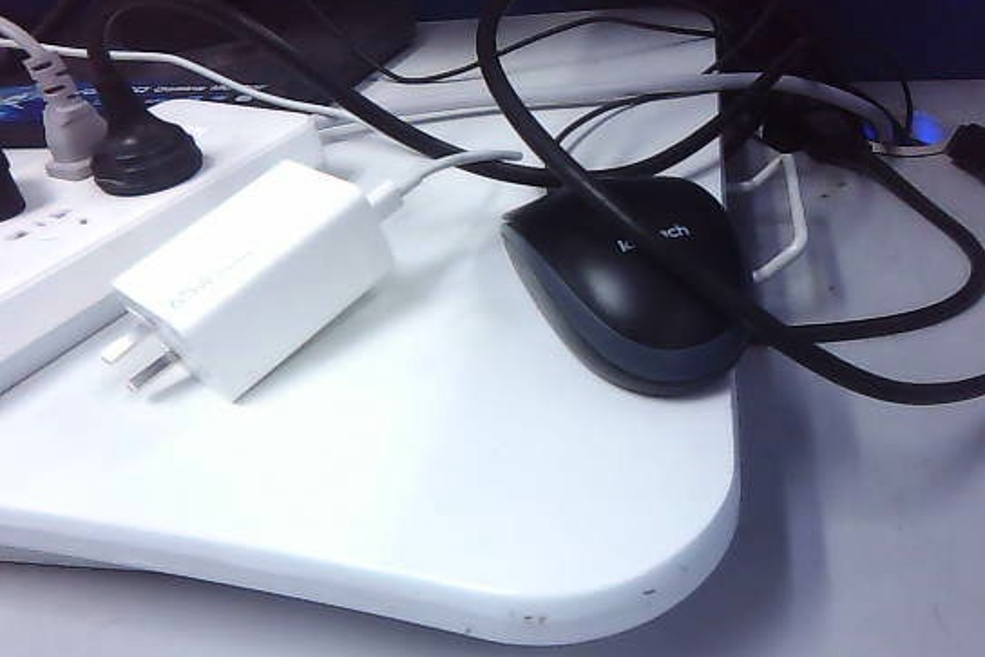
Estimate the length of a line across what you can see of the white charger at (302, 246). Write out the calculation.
Actual size ~ 4.9 cm
Edges: (250, 183), (350, 304)
Size in pixels = sqrt((350 - 250)**2 + (304 - 183)**2) = 157 px
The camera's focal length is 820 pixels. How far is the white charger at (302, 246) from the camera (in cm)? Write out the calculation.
Distance from the camera = focal length * actual size / size in pixels = 820 * 4.9 / 157 = 25.6 cm
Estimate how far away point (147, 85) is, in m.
0.45
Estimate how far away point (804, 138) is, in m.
0.47
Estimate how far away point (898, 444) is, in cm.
29.1
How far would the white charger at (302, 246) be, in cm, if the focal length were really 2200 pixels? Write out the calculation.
Distance from the camera = focal length * actual size / size in pixels = 2200 * 4.9 / 157 = 68.7 cm
